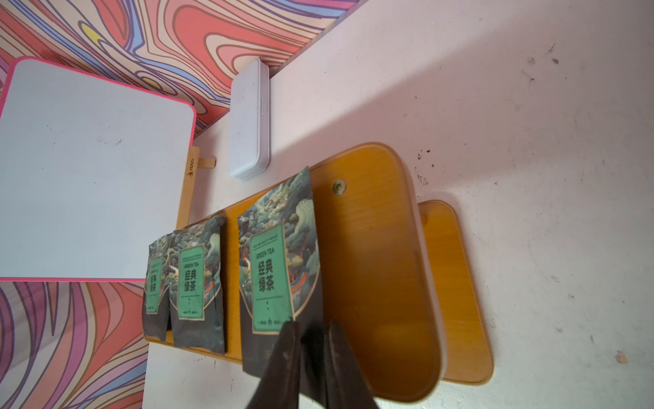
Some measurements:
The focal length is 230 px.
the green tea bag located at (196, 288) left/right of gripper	Left.
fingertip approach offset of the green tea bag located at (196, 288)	6.4 cm.
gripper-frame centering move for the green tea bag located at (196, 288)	9.0 cm to the left / 4.1 cm down.
